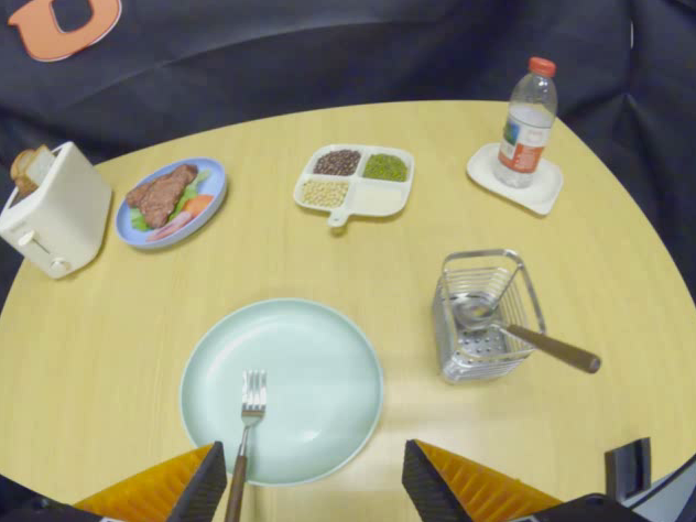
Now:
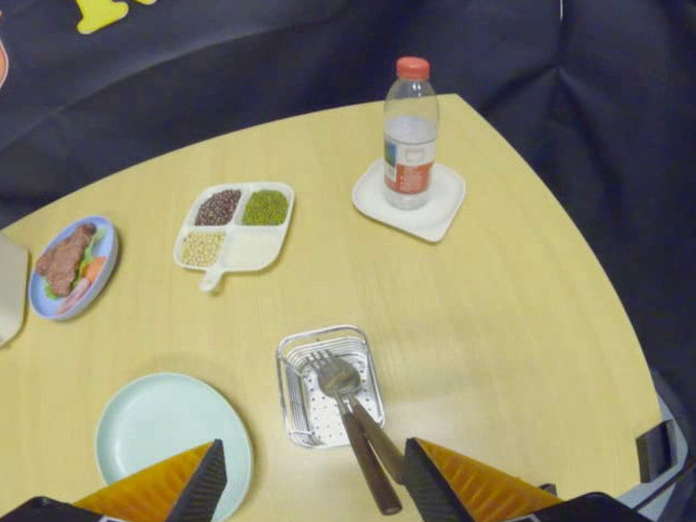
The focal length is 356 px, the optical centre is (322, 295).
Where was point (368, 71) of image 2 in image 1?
[459, 75]
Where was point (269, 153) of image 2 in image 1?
[380, 126]
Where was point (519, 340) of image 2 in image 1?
[611, 304]
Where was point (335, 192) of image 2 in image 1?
[447, 165]
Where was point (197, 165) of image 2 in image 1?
[308, 128]
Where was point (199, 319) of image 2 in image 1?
[321, 257]
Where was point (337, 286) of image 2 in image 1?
[460, 240]
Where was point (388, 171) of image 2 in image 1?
[505, 149]
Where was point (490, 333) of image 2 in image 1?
[590, 295]
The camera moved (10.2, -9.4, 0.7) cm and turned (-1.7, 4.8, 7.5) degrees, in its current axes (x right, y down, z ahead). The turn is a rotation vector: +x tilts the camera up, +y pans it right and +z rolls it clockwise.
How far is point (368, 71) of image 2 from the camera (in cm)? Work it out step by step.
Same point in image 1: (459, 75)
Lens distortion: too large to triangulate
Depth ≈ 59.0 cm
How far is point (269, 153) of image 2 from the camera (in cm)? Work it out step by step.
Same point in image 1: (380, 126)
Lens distortion: too large to triangulate
Depth ≈ 55.5 cm
